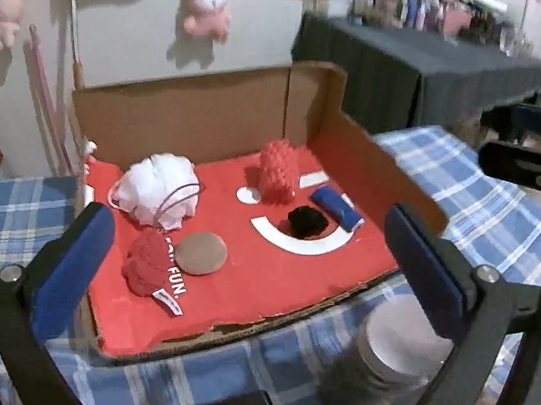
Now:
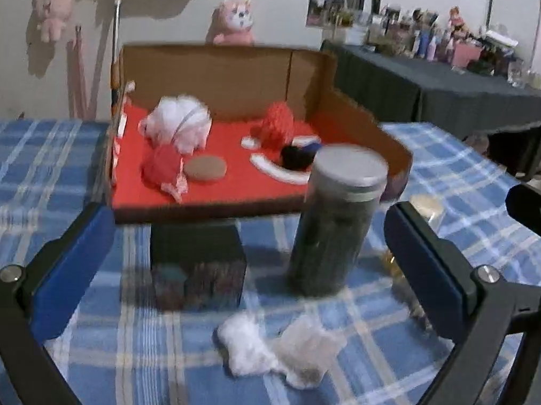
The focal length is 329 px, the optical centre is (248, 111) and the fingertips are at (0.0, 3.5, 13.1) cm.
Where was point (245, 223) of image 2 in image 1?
[264, 339]
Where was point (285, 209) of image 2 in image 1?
[307, 315]
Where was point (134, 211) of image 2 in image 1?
[130, 356]
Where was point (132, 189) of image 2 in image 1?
[119, 311]
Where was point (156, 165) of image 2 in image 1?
[142, 274]
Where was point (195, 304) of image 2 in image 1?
out of view
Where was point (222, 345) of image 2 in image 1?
out of view
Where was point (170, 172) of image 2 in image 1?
[160, 277]
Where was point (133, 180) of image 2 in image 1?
[118, 294]
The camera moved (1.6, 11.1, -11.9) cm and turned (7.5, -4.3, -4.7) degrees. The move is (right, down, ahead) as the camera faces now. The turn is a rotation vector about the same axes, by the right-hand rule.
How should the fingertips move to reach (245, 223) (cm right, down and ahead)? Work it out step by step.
Same point in image 1: (264, 339)
Lens distortion: too large to triangulate
Depth: about 32.1 cm
Right of the camera: about -0.3 cm
Down from the camera: about 11.5 cm
From the fingertips = (right, down, depth) - fingertips = (-0.3, 11.5, 32.1) - (0.0, 3.5, 13.1) = (-0.3, 8.0, 19.0) cm
Between the fingers? no
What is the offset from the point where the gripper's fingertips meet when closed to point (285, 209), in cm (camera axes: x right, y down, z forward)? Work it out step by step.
Same point in image 1: (307, 315)
Lens distortion: too large to triangulate
Depth: about 33.6 cm
Right of the camera: about 4.0 cm
Down from the camera: about 10.5 cm
From the fingertips = (right, down, depth) - fingertips = (4.0, 10.5, 33.6) - (0.0, 3.5, 13.1) = (4.0, 7.0, 20.5) cm
Between the fingers? no
